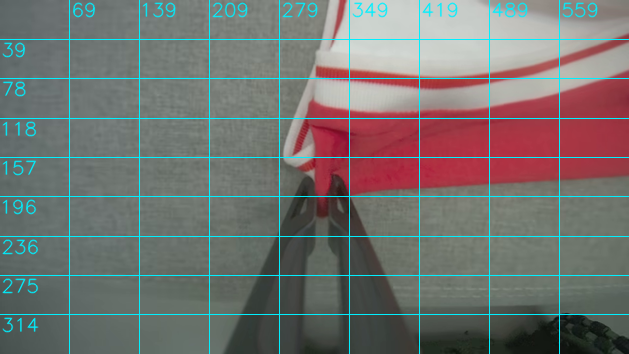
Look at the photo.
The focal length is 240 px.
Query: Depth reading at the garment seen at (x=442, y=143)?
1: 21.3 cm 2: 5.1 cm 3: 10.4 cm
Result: 3
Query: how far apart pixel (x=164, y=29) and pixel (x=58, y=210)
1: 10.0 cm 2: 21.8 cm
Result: 1
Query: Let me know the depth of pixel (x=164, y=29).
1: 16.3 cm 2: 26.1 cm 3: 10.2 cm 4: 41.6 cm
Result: 3
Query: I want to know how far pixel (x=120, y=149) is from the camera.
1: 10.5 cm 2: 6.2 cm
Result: 1
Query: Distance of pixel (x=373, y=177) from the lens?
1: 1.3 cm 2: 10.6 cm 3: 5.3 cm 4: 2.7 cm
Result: 2
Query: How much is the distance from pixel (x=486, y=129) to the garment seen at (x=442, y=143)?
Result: 2.0 cm.
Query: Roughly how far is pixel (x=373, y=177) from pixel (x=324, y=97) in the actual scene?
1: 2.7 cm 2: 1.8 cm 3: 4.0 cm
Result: 3
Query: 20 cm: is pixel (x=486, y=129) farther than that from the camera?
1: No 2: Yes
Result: 1
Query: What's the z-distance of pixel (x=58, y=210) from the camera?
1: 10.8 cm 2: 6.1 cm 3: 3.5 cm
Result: 1
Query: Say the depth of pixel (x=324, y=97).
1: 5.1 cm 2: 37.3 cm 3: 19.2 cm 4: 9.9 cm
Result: 4
